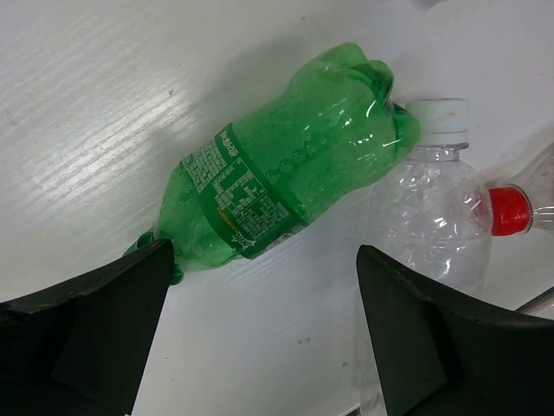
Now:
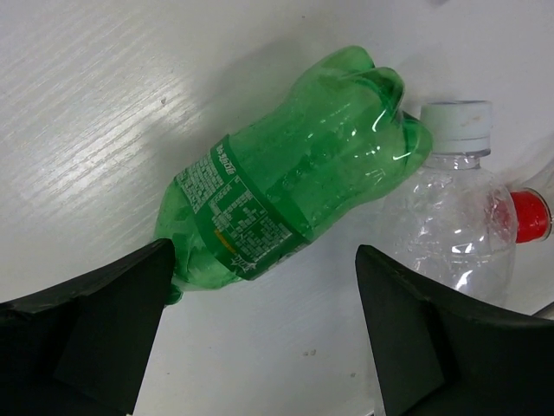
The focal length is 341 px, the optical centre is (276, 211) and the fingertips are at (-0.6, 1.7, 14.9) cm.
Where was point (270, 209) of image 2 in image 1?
[269, 189]
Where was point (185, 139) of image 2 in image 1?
[190, 129]
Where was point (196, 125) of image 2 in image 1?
[201, 116]
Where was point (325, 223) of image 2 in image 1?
[320, 206]
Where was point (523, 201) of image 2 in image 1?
[506, 195]
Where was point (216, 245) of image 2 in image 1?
[218, 222]
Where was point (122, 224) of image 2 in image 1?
[128, 208]
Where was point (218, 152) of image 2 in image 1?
[222, 137]
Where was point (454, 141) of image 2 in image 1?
[435, 134]
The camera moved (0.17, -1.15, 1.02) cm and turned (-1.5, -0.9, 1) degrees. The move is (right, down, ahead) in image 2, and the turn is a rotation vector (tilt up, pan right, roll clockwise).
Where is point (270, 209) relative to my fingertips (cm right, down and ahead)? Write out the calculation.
In image 1: (269, 189)
Lens distortion: small
With the camera's turn undone = (269, 189) rotated by (1.5, 0.9, -1) degrees = (274, 180)
Disparity in y = 180 - 209 = -29 px
Pixels from centre = 180 - 211 = -31 px
Depth = (focal length * move down - pixels from centre * move ahead) / disparity = (341 * (-1.15) - (-31) * 1.02) / (-29) = (-392.15 - (-31.62)) / (-29) = -360.53 / (-29) = 12.4 cm
Right of the camera = (x - centre x) * depth / focal length = (270 - 276) * 12.4 / 341 = -0.2 cm
Down from the camera = (y - centre y) * depth / focal length = (209 - 211) * 12.4 / 341 = -0.1 cm
Offset = (right, down, depth) - fingertips = (-0.2, -0.1, 12.4) - (-0.6, 1.7, 14.9) = (0.4, -1.8, -2.5) cm
Between the fingers? no
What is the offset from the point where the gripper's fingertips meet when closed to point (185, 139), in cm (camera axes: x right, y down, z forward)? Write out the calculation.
In image 1: (190, 129)
Lens distortion: small
With the camera's turn undone = (190, 129) rotated by (1.5, 0.9, -1) degrees = (194, 121)
Disparity in y = 121 - 139 = -18 px
Pixels from centre = 121 - 211 = -90 px
Depth = (focal length * move down - pixels from centre * move ahead) / disparity = (341 * (-1.15) - (-90) * 1.02) / (-18) = (-392.15 - (-91.8)) / (-18) = -300.35 / (-18) = 16.7 cm
Right of the camera = (x - centre x) * depth / focal length = (185 - 276) * 16.7 / 341 = -4.5 cm
Down from the camera = (y - centre y) * depth / focal length = (139 - 211) * 16.7 / 341 = -3.5 cm
Offset = (right, down, depth) - fingertips = (-4.5, -3.5, 16.7) - (-0.6, 1.7, 14.9) = (-3.9, -5.2, 1.8) cm
Between the fingers? no
